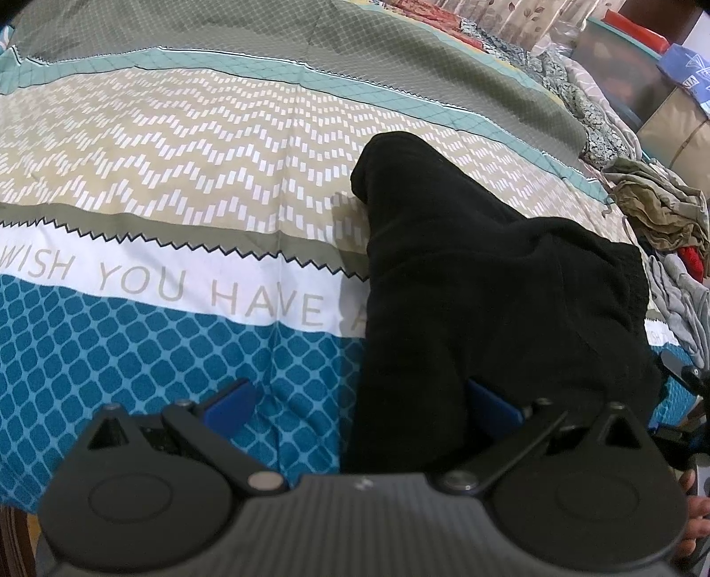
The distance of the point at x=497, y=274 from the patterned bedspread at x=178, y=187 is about 0.194 m.
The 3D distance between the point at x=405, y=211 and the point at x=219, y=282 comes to 0.101 m.
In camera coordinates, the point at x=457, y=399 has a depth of 0.122 m.
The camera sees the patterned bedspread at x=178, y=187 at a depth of 0.179 m.
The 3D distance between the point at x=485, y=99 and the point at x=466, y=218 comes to 0.545 m.
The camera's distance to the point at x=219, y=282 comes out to 0.158 m.
